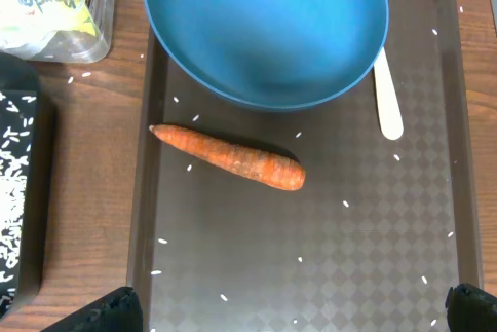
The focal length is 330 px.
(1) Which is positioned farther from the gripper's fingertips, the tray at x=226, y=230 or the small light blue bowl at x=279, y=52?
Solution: The small light blue bowl
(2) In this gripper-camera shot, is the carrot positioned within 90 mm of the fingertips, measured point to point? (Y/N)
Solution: N
